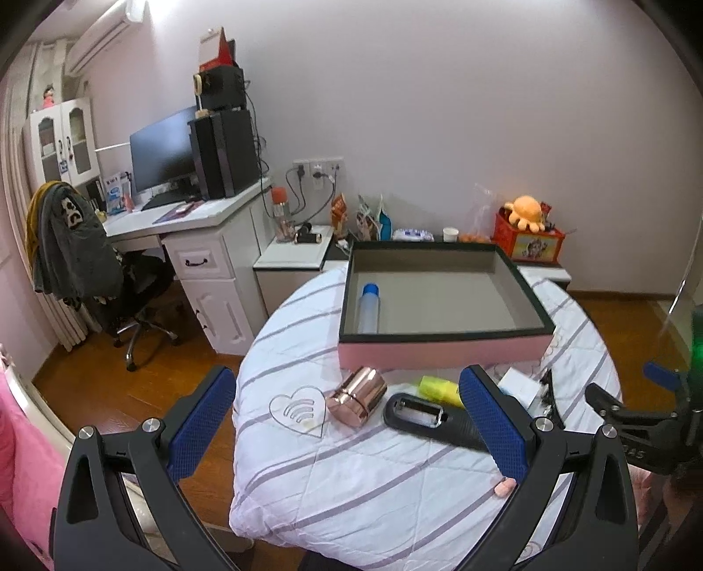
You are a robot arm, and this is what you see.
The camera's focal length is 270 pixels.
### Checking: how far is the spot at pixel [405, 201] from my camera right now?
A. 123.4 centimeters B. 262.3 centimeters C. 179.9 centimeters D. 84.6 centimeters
A

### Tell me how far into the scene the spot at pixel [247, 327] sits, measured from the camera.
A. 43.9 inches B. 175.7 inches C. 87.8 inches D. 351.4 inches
A

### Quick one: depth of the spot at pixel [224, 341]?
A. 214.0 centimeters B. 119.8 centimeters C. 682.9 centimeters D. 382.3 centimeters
B

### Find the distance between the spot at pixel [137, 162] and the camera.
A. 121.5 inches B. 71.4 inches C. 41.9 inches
C

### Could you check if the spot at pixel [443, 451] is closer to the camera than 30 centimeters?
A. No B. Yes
B

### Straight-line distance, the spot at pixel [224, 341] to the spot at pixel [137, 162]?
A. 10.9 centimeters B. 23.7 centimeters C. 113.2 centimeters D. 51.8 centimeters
C

